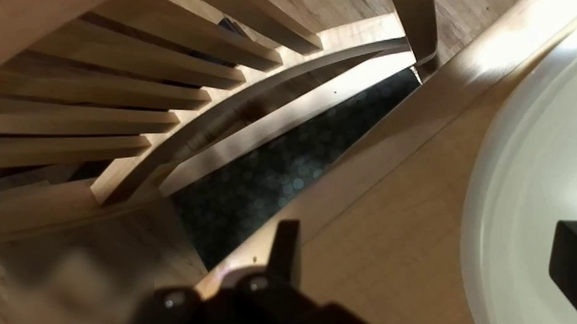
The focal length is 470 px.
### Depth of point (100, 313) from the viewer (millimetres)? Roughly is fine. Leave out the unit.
1360

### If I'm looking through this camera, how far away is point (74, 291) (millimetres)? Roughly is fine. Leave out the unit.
1367

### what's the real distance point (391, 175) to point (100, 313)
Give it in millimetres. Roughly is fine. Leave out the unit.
1303

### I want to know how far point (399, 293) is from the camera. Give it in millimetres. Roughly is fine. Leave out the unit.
283

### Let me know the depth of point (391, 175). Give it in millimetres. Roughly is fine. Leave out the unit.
276

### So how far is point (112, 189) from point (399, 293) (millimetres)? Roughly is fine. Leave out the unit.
424

